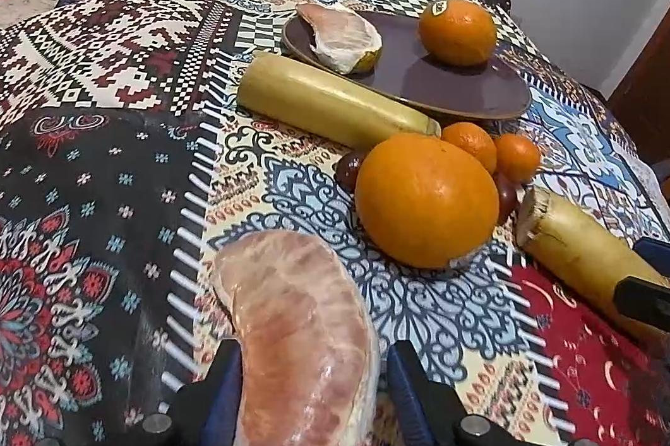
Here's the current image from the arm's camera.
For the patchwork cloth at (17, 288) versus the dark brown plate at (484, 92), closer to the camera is the patchwork cloth.
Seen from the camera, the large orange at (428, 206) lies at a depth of 5 in.
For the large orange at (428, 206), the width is 2 in.
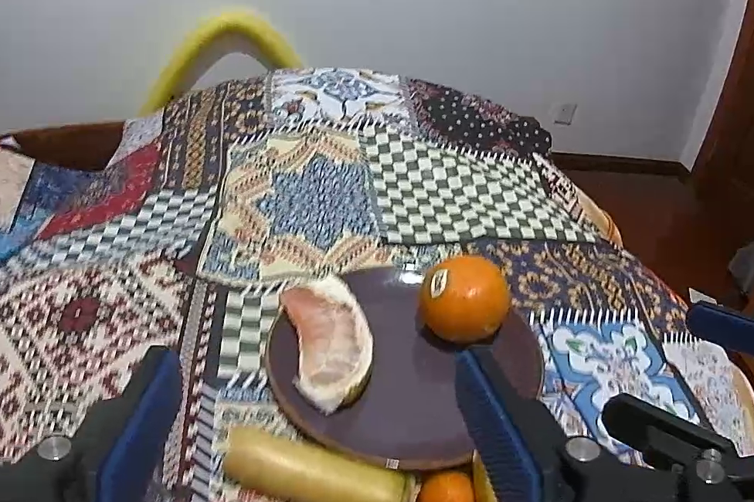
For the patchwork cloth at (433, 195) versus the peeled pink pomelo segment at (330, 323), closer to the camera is the peeled pink pomelo segment.
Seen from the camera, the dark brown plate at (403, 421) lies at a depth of 11 in.
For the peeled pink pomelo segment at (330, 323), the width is 2 in.
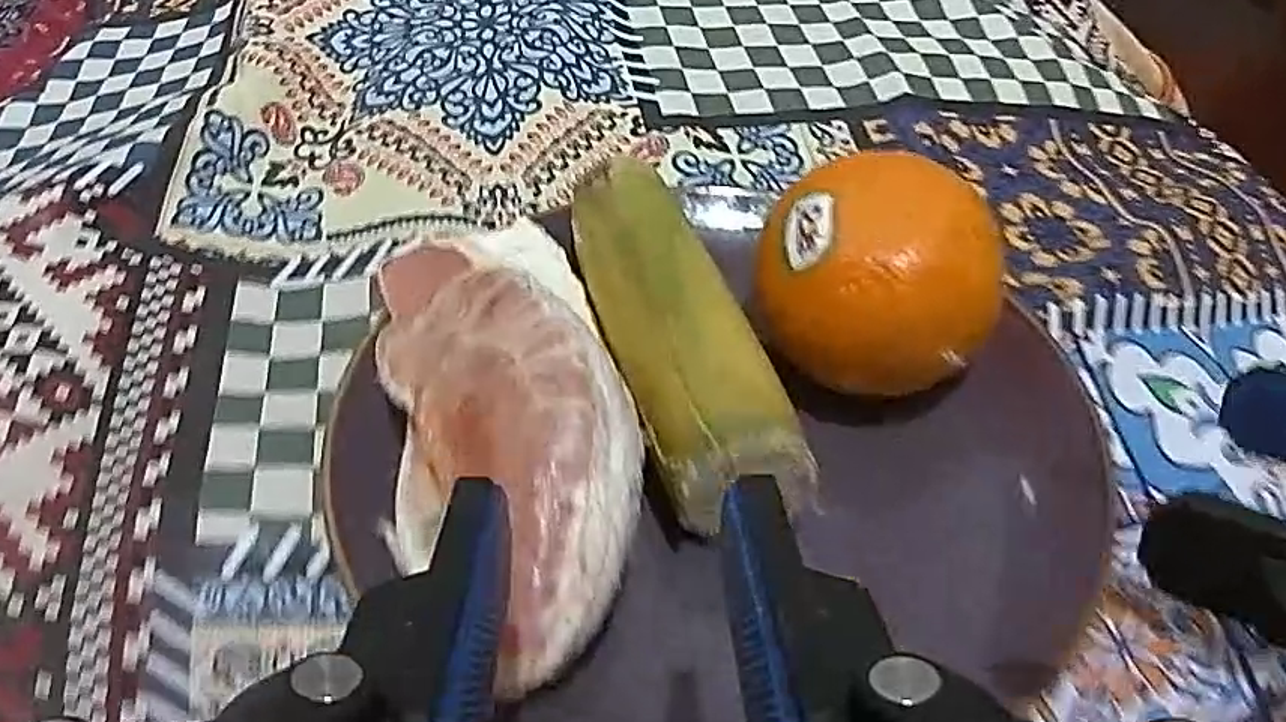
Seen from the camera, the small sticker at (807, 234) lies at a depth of 9 in.
